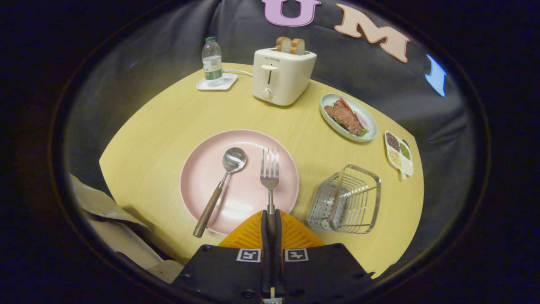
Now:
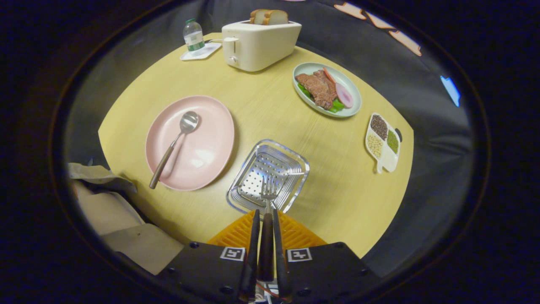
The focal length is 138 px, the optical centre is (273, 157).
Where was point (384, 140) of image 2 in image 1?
[399, 151]
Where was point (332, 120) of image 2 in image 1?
[361, 145]
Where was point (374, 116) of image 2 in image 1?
[387, 134]
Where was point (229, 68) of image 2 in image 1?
[257, 101]
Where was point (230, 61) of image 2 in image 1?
[263, 93]
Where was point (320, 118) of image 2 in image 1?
[352, 145]
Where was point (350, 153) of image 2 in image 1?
[381, 169]
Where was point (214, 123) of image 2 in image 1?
[265, 159]
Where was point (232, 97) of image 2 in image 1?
[272, 132]
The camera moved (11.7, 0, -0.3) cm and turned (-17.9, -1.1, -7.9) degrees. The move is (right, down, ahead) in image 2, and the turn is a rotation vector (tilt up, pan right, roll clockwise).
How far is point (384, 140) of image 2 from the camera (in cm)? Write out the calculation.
In image 1: (399, 151)
Lens distortion: too large to triangulate
Depth ≈ 29.9 cm
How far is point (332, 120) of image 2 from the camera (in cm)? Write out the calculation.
In image 1: (361, 145)
Lens distortion: too large to triangulate
Depth ≈ 30.5 cm
